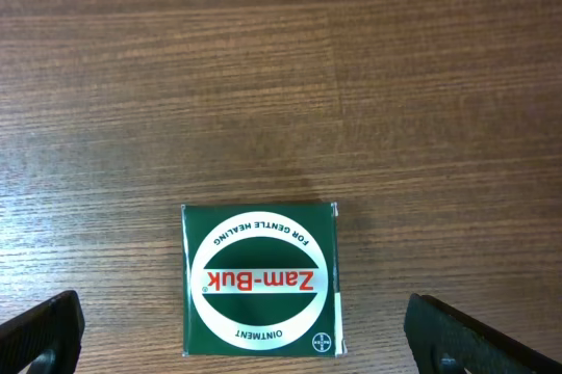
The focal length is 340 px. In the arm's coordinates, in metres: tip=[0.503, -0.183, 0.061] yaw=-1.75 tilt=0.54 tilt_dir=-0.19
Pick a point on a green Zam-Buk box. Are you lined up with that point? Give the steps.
Green Zam-Buk box: pixel (261, 281)
Spot straight below the gripper: (252, 280)
Error right in the image ≈ 0.004 m
Error up in the image ≈ 0.000 m
Image right, in the arm's axes = (cos(yaw), sin(yaw)) = (cos(-1.75), sin(-1.75)) = (-0.178, -0.984)
Image up, in the arm's axes = (-sin(yaw), cos(yaw)) = (0.984, -0.178)
Move = error right · image right + error up · image up = 0.004 · (-0.178, -0.984) + 0.000 · (0.984, -0.178) = (-0.001, -0.004) m
Target = tip + move = (0.503, -0.183) + (-0.001, -0.004) = (0.502, -0.187) m
Distance to move = √((-0.001)² + (-0.004)²) = 0.004 m
Lined up (within 0.02 m)? 0.004 < 0.02, so yes
